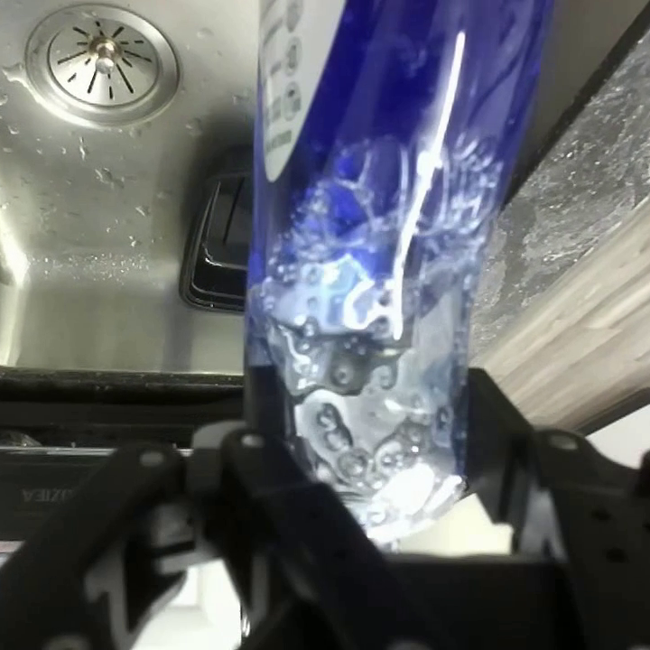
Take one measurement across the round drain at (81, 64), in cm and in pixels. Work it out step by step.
Real size ~ 11.3 cm
Edges: (26, 62), (177, 68)
Apparent size = sqrt((177 - 26)**2 + (68 - 62)**2) = 151 px
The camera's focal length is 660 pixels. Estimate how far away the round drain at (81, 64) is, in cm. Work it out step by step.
Distance = focal length * real size / apparent size = 660 * 11.3 / 151 = 49.4 cm
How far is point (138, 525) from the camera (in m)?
0.10
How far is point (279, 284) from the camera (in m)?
0.16
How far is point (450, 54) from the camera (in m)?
0.15
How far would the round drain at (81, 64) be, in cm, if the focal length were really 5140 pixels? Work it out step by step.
Distance = focal length * real size / apparent size = 5140 * 11.3 / 151 = 384.6 cm
